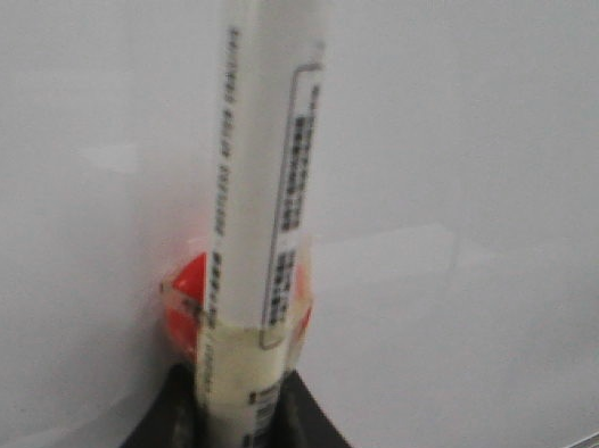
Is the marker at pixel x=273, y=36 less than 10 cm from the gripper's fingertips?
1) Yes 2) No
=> 1)
